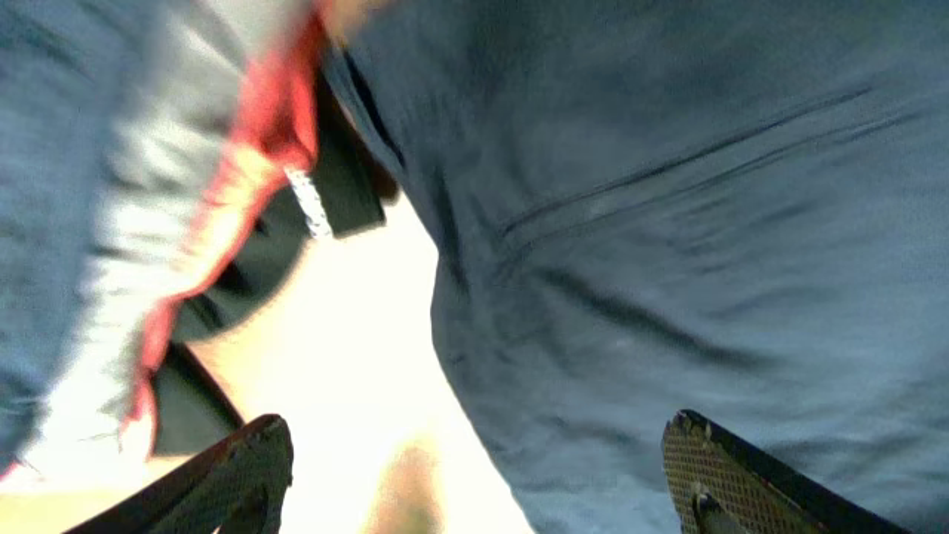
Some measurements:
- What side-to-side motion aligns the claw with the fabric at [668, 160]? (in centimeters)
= right 7.5
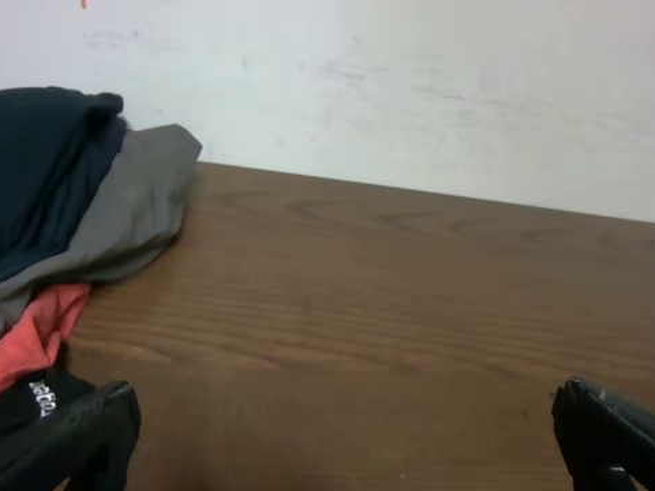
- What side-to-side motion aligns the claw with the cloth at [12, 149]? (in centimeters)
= left 27.6
